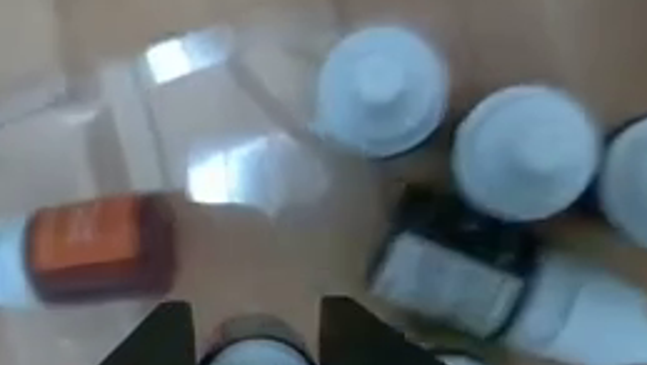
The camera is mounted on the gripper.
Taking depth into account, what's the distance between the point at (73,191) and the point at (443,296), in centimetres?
around 7.4 cm
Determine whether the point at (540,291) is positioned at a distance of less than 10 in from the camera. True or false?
true
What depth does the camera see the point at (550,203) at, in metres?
around 0.125 m
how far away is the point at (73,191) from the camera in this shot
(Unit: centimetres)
around 15.7 cm
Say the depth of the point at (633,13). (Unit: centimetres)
around 14.7 cm
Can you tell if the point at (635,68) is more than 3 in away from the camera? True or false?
true
